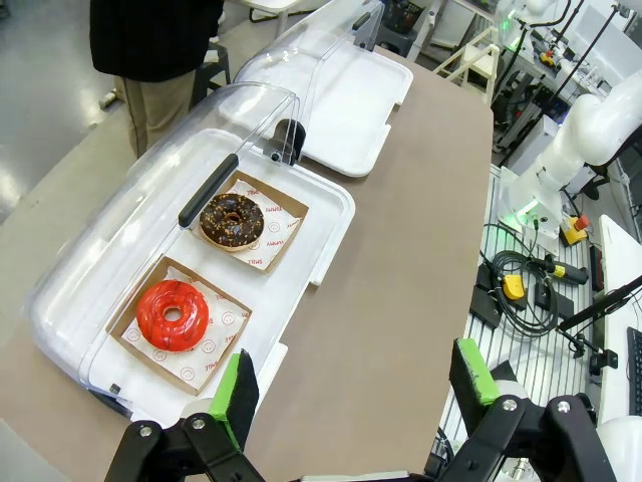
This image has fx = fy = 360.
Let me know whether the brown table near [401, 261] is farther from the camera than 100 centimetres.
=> no
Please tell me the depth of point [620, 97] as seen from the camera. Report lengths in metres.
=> ~0.561 metres
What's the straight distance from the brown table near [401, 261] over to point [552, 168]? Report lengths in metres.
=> ~0.552 metres
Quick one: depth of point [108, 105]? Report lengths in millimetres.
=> ~1668 millimetres
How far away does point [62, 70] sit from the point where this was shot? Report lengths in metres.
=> ~1.698 metres
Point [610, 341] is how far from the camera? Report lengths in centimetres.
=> ~72.9 centimetres
